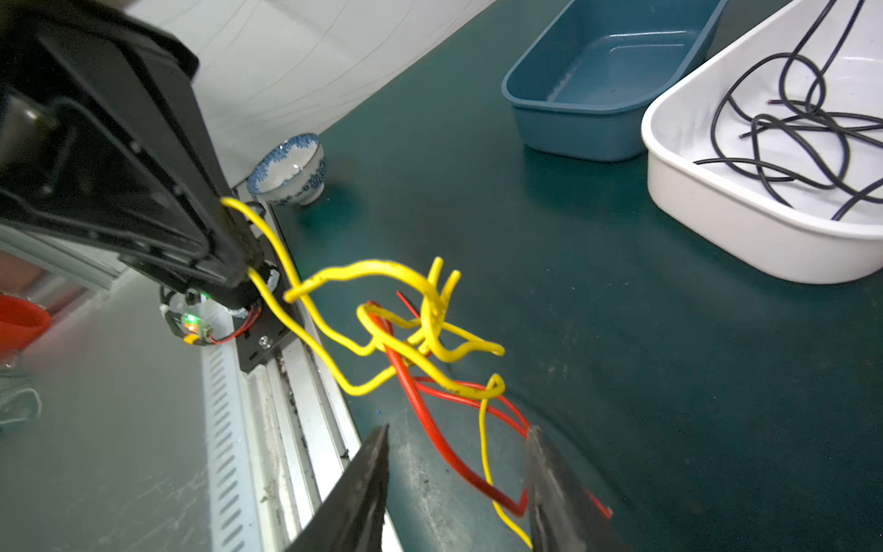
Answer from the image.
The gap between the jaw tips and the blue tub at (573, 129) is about 279 millimetres.
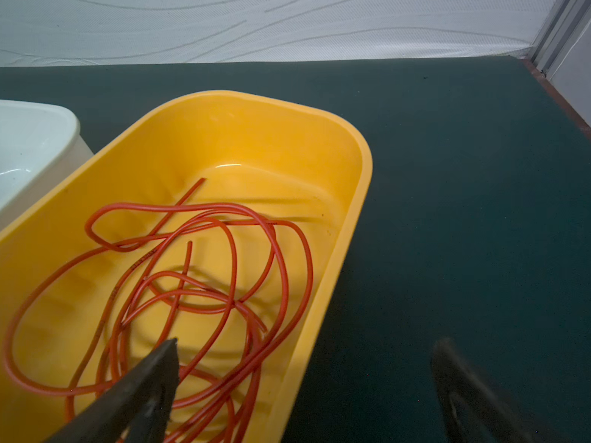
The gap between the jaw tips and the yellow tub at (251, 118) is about 161 millimetres.
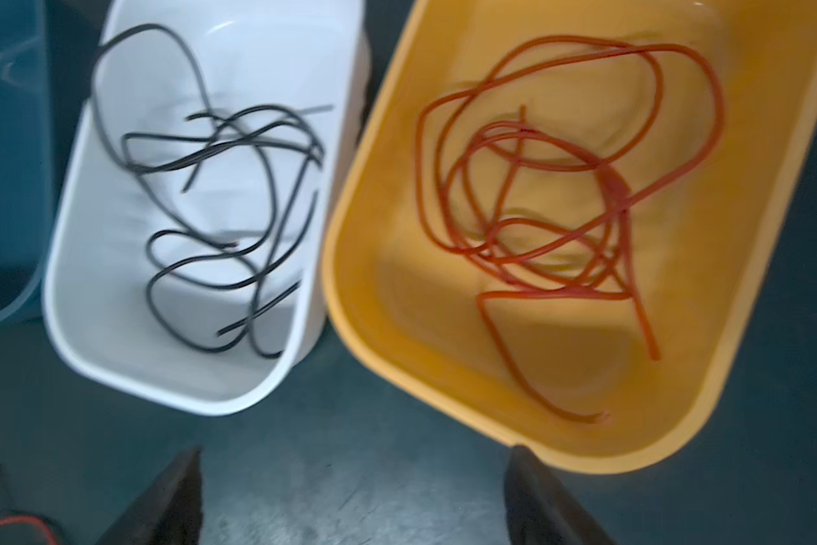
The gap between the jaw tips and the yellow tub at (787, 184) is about 188 millimetres.
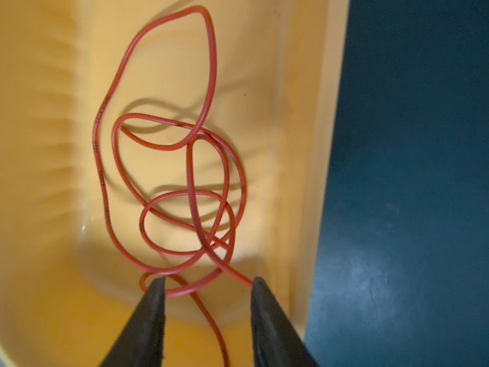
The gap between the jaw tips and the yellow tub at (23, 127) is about 131 millimetres.
